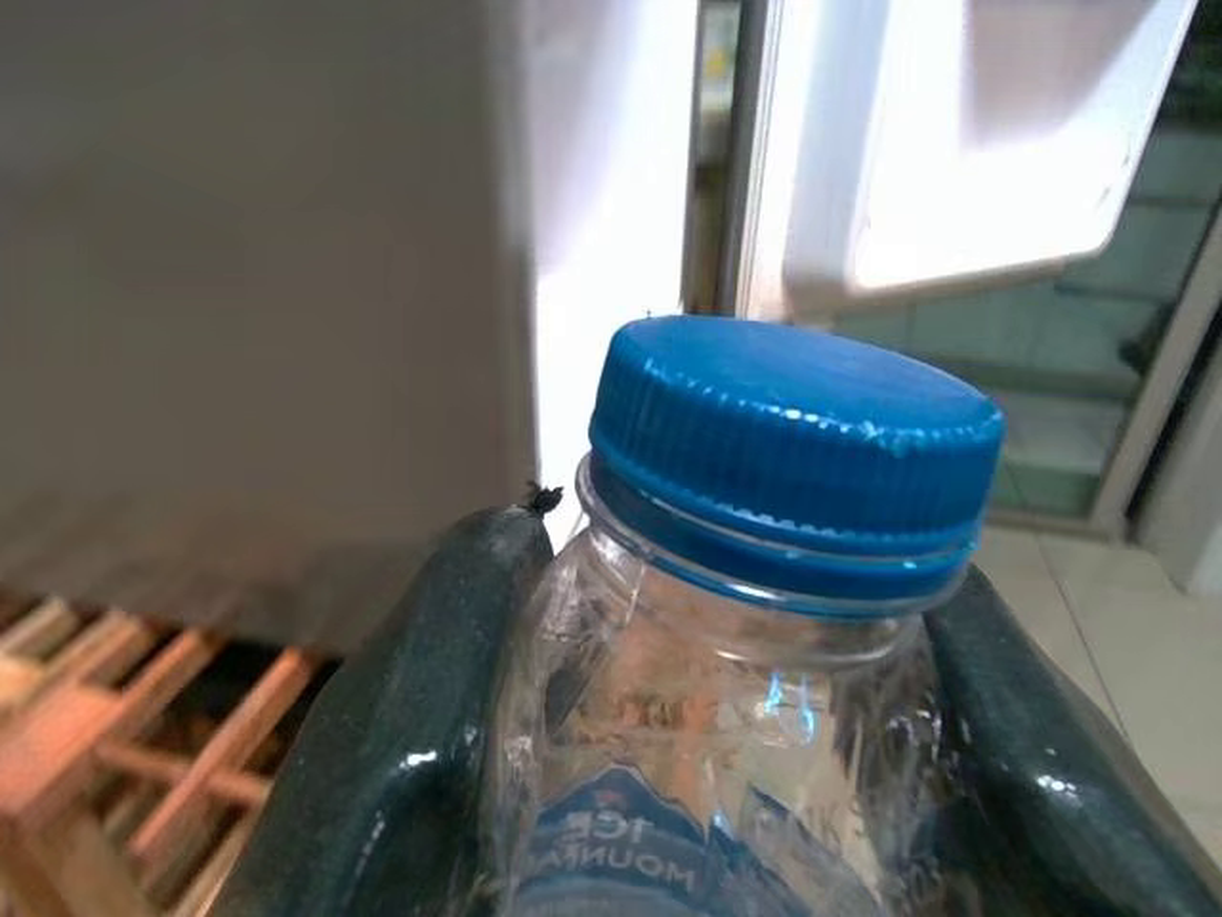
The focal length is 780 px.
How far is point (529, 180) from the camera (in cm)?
21.4
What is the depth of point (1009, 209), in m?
0.62
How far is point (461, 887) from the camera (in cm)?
6.3
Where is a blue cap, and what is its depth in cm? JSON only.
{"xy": [791, 459], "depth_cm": 5.6}
